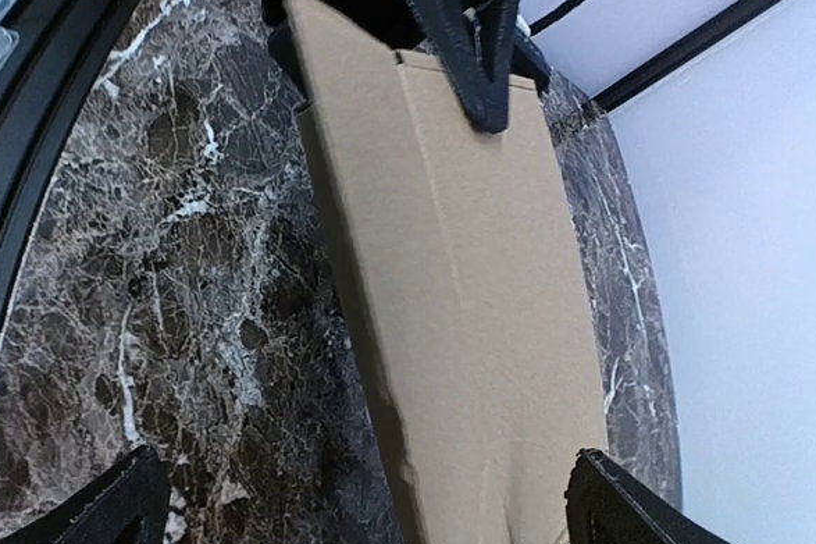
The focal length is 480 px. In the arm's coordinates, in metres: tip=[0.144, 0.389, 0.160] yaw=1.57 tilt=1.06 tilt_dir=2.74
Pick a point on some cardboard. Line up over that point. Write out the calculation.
Cardboard: at (446, 226)
Going straight down, the gripper lands at: (192, 467)
Error right in the image: about 0.017 m
Error up in the image: about 0.063 m
Image right, in the arm's axes = (cos(yaw), sin(yaw)) = (cos(1.57), sin(1.57)) = (0.001, 1.000)
Image up, in the arm's axes = (-sin(yaw), cos(yaw)) = (-1.000, 0.001)
Move = error right * image right + error up * image up = 0.017 * (0.001, 1.000) + 0.063 * (-1.000, 0.001) = (-0.063, 0.017) m
New position = tip + move = (0.144, 0.389) + (-0.063, 0.017) = (0.081, 0.406) m
Length of the move = sqrt((-0.063)^2 + 0.017^2) = 0.065 m
Lined up before moving (within 0.02 m)? 0.065 >= 0.02, so no
